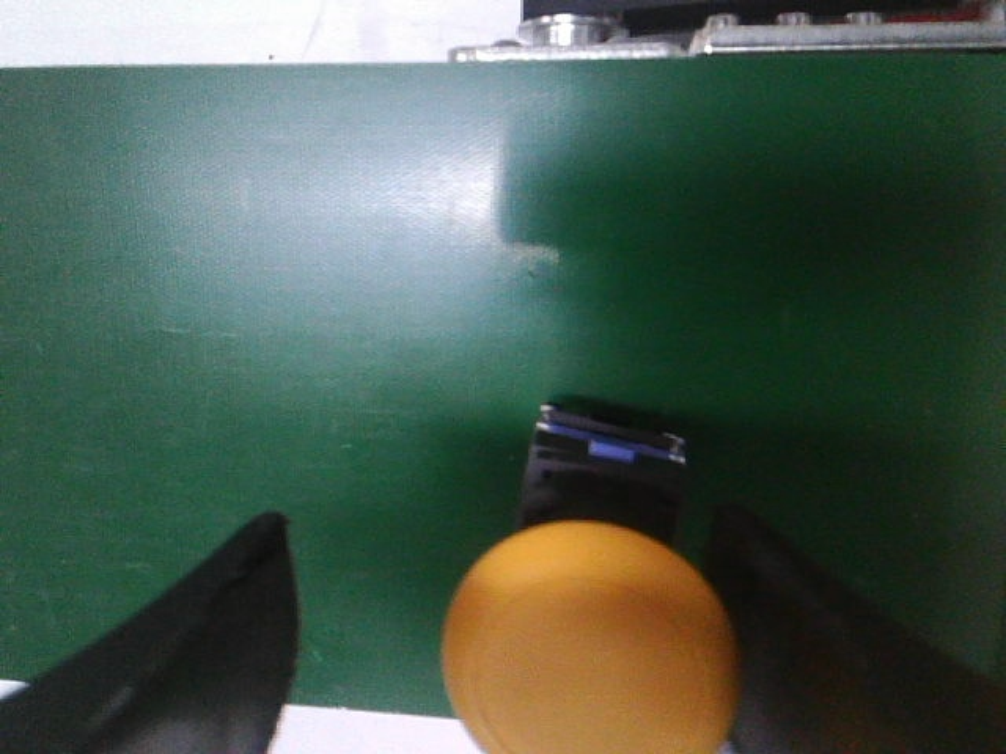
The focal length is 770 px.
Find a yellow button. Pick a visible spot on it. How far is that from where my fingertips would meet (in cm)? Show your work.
Where the fingertips would meet: at (517, 571), depth ≈ 11.7 cm
Yellow button: at (588, 643), depth ≈ 9.8 cm
Ahead = object depth - fingertip depth = 9.8 - 11.7 = -1.9 cm
Right of the fingertips ≈ 0.8 cm
Down from the fingertips ≈ 0.4 cm
Distance = √(ahead² + right² + down²) = √((-1.9)² + 0.8² + 0.4²) = 2.1 cm
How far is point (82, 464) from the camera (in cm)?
18.9
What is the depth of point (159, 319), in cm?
18.1
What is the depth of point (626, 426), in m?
0.169
